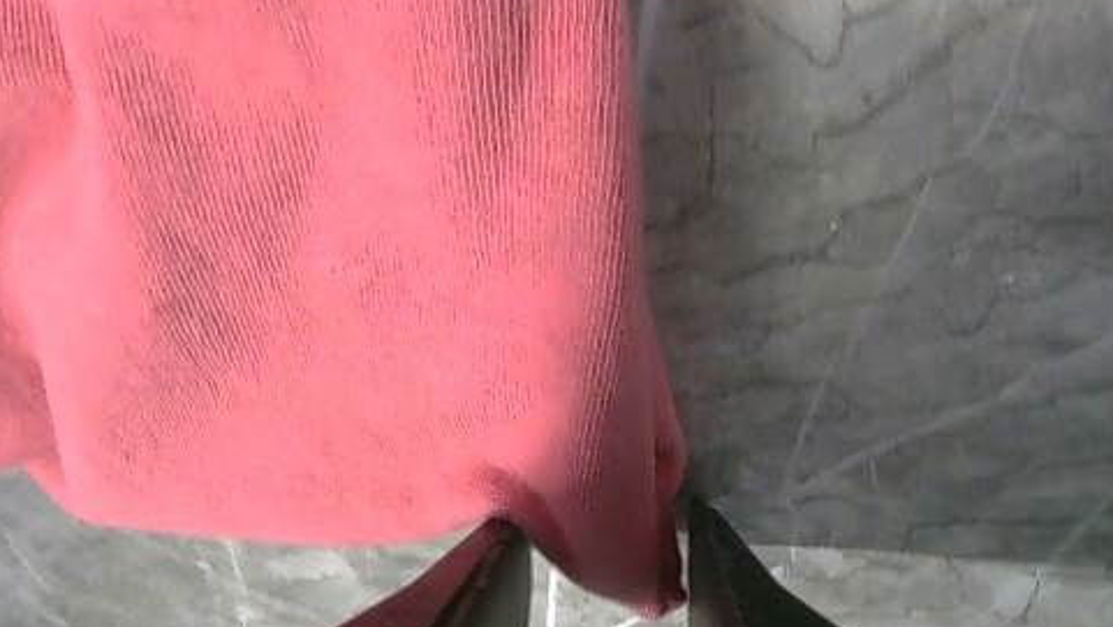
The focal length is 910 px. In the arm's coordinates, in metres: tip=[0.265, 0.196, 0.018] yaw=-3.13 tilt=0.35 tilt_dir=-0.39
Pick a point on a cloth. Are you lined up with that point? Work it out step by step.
Cloth: at (262, 146)
Going straight down, the gripper lands at: (606, 527)
Offset right in the picture ~ -0.036 m
Offset up in the picture ~ 0.066 m
Picture right, in the arm's axes = (cos(yaw), sin(yaw)) = (cos(-3.13), sin(-3.13)) = (-1.000, -0.012)
Picture up, in the arm's axes = (-sin(yaw), cos(yaw)) = (0.012, -1.000)
Move = offset right * picture right + offset up * picture up = -0.036 * (-1.000, -0.012) + 0.066 * (0.012, -1.000) = (0.037, -0.066) m
Goal = tip + move = (0.265, 0.196) + (0.037, -0.066) = (0.302, 0.130) m
Length of the move = sqrt(0.037**2 + (-0.066)**2) = 0.076 m
Lined up (within 0.02 m)? 0.076 >= 0.02, so no
